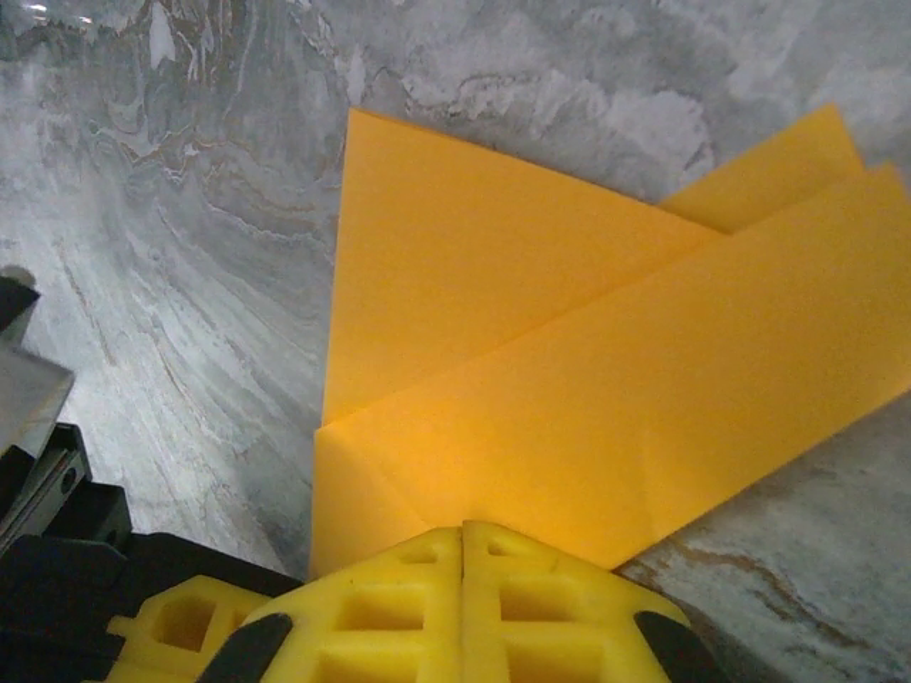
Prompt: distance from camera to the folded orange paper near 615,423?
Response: 2.7 inches

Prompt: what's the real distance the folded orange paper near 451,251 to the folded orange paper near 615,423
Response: 1.4 inches

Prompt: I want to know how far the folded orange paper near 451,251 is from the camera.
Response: 3.4 inches

